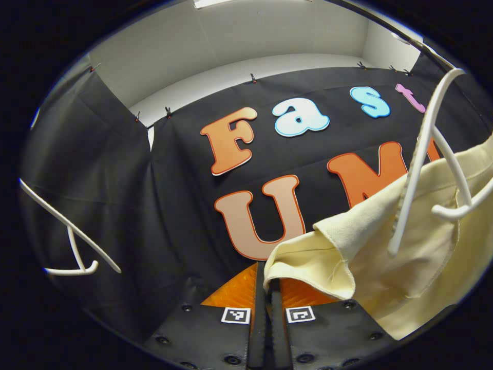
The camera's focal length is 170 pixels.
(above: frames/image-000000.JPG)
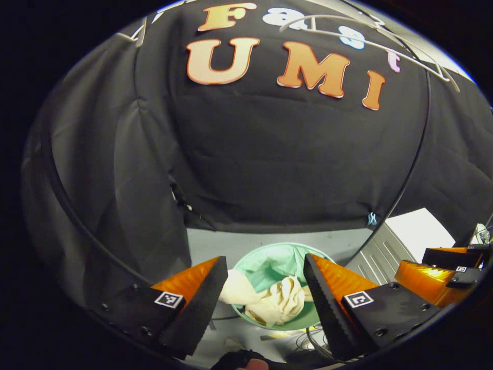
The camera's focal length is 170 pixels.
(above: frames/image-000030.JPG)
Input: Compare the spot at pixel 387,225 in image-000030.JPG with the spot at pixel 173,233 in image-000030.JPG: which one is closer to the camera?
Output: That's the spot at pixel 387,225 in image-000030.JPG.
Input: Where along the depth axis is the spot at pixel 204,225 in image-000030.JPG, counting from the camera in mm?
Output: It's about 1111 mm away.
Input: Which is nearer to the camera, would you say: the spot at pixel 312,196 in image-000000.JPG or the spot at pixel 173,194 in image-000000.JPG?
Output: The spot at pixel 312,196 in image-000000.JPG is closest.
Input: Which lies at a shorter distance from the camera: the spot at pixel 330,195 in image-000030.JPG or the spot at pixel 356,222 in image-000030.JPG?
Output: Closer: the spot at pixel 330,195 in image-000030.JPG
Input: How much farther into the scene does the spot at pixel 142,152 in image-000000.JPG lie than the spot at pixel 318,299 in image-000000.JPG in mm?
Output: by 686 mm
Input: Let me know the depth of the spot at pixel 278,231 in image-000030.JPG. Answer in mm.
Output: Approximately 1094 mm.
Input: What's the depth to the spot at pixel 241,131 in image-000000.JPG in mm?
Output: I'd estimate 682 mm.
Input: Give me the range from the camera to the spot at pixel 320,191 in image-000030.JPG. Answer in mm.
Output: 865 mm.
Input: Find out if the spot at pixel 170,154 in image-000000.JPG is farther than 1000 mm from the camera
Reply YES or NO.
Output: NO
